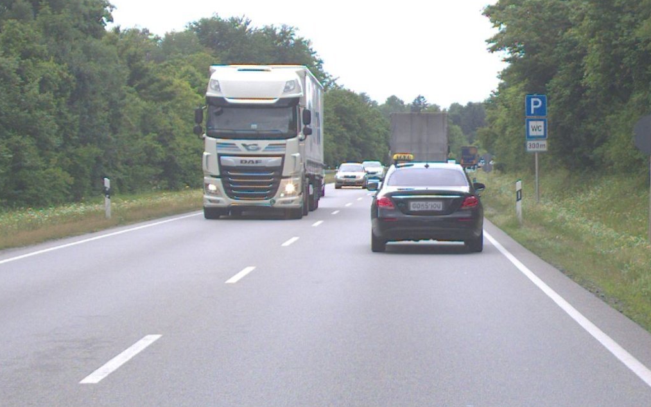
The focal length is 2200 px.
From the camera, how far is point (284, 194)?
57564 millimetres

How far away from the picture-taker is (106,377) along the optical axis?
1525 cm

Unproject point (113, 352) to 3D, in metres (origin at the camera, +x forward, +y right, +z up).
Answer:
(17.20, -1.64, -1.15)

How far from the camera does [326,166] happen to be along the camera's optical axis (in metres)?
60.5

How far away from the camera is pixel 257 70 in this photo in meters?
59.6

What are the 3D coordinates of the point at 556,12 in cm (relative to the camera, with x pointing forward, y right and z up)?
(7964, 839, 689)

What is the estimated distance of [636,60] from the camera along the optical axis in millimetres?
62428

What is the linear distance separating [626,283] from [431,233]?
7.91m

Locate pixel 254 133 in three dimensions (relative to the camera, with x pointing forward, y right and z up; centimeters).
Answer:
(5775, -186, 183)

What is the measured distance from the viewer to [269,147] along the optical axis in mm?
57578

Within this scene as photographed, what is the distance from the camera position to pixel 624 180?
72254 millimetres

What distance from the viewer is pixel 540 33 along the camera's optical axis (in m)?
78.8

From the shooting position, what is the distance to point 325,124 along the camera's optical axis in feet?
196
